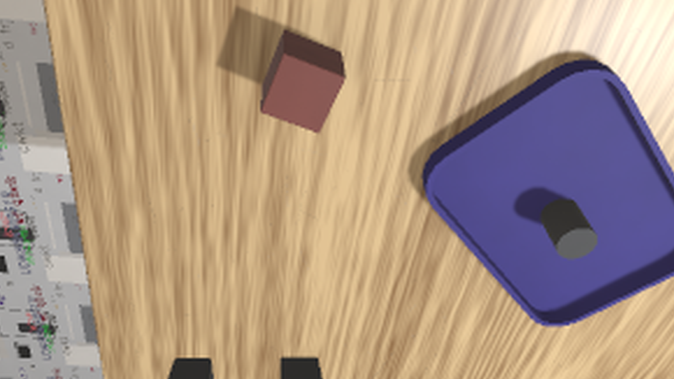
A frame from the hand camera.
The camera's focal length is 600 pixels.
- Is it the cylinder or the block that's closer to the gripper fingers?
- the block
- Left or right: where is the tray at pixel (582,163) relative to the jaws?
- right
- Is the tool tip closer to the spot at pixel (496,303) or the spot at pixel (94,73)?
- the spot at pixel (94,73)
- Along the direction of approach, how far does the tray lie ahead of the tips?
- 11.0 inches
